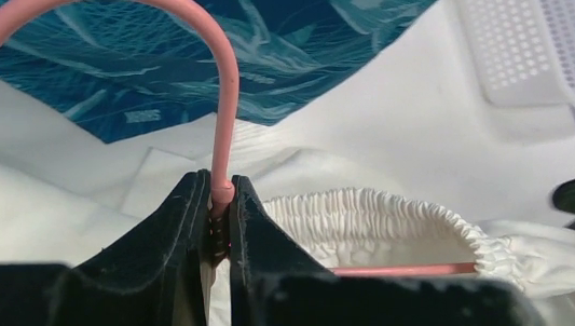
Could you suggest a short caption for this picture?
Gripper with hanger and white garment

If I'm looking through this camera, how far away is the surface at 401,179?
488 mm from the camera.

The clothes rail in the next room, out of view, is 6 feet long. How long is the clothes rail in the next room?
6 feet

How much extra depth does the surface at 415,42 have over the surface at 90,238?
My estimate is 254 mm.

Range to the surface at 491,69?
I'd estimate 598 mm.

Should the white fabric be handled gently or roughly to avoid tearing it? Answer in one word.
Gently

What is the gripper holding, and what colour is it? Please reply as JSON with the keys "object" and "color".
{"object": "hanger", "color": "pink"}

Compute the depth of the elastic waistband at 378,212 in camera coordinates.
207 mm from the camera.

